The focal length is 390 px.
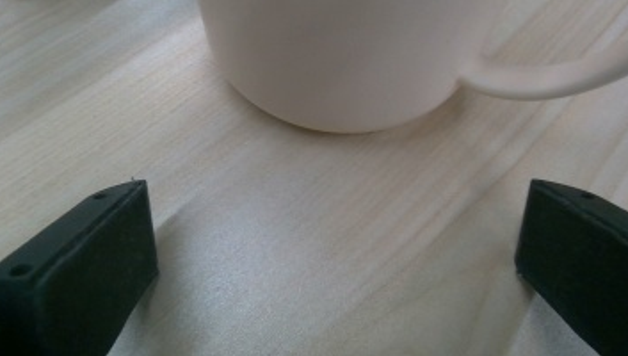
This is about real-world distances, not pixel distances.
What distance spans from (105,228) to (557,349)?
102 millimetres

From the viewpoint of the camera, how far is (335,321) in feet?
0.305

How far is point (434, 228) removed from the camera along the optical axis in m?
0.105

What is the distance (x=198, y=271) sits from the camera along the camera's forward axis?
96 mm

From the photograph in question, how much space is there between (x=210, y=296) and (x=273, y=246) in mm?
19

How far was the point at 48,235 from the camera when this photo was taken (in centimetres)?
6.1

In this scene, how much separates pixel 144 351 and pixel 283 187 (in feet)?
0.171

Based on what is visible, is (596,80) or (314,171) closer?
(596,80)

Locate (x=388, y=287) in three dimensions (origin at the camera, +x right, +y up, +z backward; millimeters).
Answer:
(18, -27, -97)

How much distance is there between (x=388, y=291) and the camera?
0.097 m

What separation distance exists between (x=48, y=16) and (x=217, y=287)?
116 mm

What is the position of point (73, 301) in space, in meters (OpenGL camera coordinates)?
(-0.037, -0.019, -0.058)

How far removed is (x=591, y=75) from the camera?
0.081m

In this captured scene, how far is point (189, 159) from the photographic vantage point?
0.110 metres

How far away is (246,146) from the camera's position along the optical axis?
11.2cm

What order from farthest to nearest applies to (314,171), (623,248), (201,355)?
1. (314,171)
2. (201,355)
3. (623,248)

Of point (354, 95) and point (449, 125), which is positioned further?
point (449, 125)

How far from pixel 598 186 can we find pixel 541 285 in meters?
0.048

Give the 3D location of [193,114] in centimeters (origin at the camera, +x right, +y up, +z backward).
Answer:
(-3.7, 1.9, -11.6)

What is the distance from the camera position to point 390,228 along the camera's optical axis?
0.341 ft

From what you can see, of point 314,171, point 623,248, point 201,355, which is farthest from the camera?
point 314,171

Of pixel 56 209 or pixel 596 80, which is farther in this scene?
pixel 56 209

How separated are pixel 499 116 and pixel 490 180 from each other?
0.076 ft
